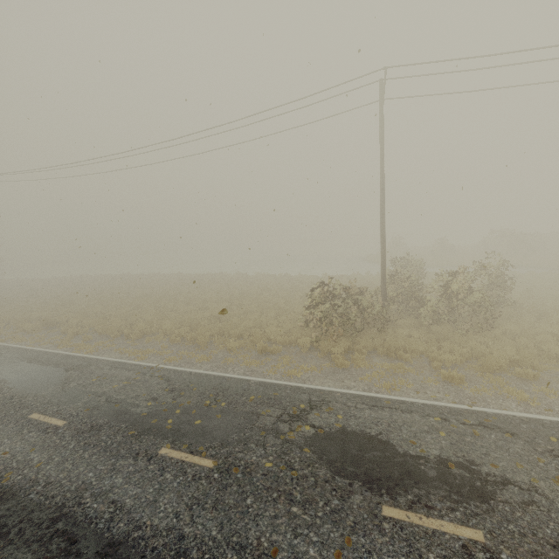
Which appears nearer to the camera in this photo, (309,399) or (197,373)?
(309,399)

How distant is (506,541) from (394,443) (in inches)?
89.5

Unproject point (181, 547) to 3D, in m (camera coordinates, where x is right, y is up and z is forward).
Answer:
(-1.62, -4.43, 4.62)

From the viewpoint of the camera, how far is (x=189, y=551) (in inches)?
179

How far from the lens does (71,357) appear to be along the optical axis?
12.6m

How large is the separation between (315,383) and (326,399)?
3.93ft

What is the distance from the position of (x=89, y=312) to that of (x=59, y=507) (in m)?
18.2

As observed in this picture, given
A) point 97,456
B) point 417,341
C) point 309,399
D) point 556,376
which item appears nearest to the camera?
point 97,456

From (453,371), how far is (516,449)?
3.01 meters

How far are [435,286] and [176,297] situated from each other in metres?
18.2

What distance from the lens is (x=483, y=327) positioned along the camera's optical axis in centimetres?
1213

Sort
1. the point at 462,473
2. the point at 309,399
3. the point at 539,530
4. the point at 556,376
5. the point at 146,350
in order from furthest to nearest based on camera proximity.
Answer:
the point at 146,350 > the point at 556,376 > the point at 309,399 > the point at 462,473 > the point at 539,530

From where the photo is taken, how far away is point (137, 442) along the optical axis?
7.00 meters

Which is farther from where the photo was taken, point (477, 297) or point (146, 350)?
point (146, 350)

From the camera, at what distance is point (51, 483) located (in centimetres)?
603

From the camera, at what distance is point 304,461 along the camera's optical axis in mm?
6074

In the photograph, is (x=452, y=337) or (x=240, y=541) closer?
(x=240, y=541)

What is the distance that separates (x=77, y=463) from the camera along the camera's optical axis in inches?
256

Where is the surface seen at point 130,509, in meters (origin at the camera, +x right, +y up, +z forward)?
(-2.83, -4.37, 5.31)

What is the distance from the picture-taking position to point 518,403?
7691 millimetres

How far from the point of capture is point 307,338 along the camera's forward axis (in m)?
12.6

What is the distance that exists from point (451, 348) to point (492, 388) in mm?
2401
